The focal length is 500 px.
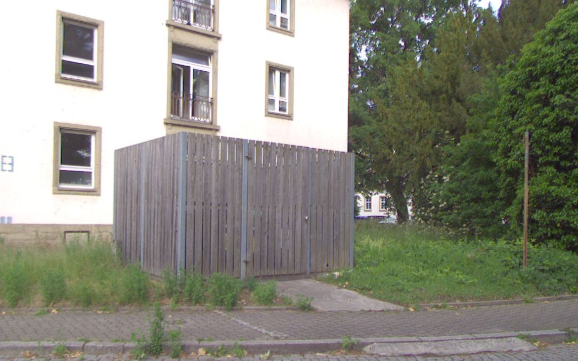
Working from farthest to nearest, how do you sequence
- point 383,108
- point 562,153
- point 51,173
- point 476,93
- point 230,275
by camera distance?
point 383,108
point 476,93
point 51,173
point 562,153
point 230,275

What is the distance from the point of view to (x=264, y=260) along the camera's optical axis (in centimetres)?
921

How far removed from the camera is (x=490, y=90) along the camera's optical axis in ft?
60.1

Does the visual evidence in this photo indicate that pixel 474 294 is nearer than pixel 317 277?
Yes

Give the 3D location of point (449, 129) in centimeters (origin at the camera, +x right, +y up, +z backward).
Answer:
(733, 225, -2370)

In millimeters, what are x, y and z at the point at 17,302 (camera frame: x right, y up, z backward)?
(-4004, -1724, -7084)

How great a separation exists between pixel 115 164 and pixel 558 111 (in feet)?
35.1

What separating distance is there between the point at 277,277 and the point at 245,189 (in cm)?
175

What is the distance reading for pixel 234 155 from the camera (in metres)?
8.89

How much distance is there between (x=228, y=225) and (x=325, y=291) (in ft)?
6.58

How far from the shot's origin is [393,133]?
78.9 feet

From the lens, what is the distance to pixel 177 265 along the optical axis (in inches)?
310

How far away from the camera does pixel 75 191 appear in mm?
16160

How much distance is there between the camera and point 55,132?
623 inches

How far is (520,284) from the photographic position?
29.9 feet

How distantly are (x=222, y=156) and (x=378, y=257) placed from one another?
13.6 ft

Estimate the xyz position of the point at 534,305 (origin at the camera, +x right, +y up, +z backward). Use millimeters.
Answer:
(3977, -1968, -8331)

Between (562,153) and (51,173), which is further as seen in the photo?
(51,173)

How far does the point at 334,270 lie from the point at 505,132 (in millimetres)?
7965

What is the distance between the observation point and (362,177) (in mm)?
34902

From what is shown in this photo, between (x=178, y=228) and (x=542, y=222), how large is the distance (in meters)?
9.86

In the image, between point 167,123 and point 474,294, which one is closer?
point 474,294

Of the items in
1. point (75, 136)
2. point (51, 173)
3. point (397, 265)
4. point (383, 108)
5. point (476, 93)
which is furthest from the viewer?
point (383, 108)
